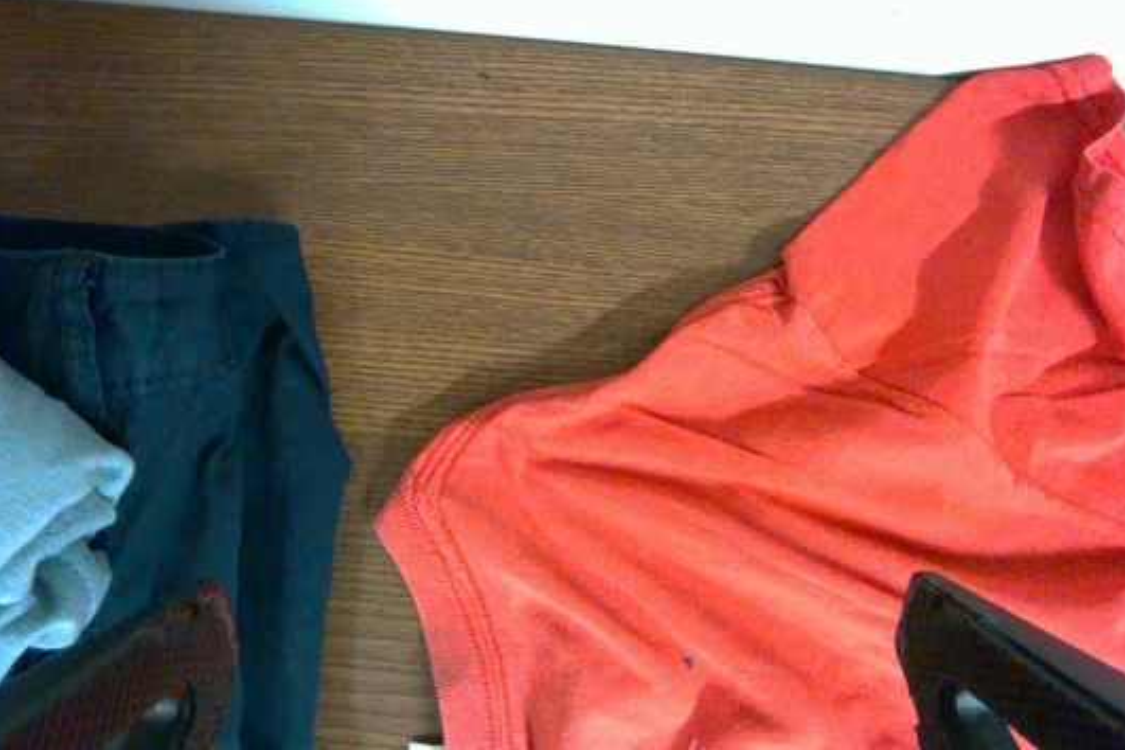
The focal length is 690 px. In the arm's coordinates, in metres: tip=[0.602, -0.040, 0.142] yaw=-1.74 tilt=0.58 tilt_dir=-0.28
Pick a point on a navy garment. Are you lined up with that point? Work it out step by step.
Navy garment: at (153, 318)
Spot straight below the gripper: (539, 519)
Gap right in the picture ≈ -0.108 m
Gap up in the picture ≈ 0.057 m
Picture right, in the arm's axes = (cos(yaw), sin(yaw)) = (cos(-1.74), sin(-1.74)) = (-0.168, -0.986)
Picture up, in the arm's axes = (-sin(yaw), cos(yaw)) = (0.986, -0.168)
Move = gap right × picture right + gap up × picture up = -0.108 × (-0.168, -0.986) + 0.057 × (0.986, -0.168) = (0.074, 0.097) m
Goal = tip + move = (0.602, -0.040) + (0.074, 0.097) = (0.676, 0.057) m
Distance to move = √(0.074² + 0.097²) = 0.122 m
Lined up (within 0.02 m)? 0.122 ≥ 0.02, so no
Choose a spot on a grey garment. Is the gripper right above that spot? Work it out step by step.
Grey garment: at (11, 477)
Spot straight below the gripper: (539, 519)
Gap right in the picture ≈ -0.123 m
Gap up in the picture ≈ 0.014 m
Picture right, in the arm's axes = (cos(yaw), sin(yaw)) = (cos(-1.74), sin(-1.74)) = (-0.168, -0.986)
Picture up, in the arm's axes = (-sin(yaw), cos(yaw)) = (0.986, -0.168)
Move = gap right × picture right + gap up × picture up = -0.123 × (-0.168, -0.986) + 0.014 × (0.986, -0.168) = (0.034, 0.119) m
Goal = tip + move = (0.602, -0.040) + (0.034, 0.119) = (0.636, 0.079) m
Distance to move = √(0.034² + 0.119²) = 0.124 m
Lined up (within 0.02 m)? 0.124 ≥ 0.02, so no
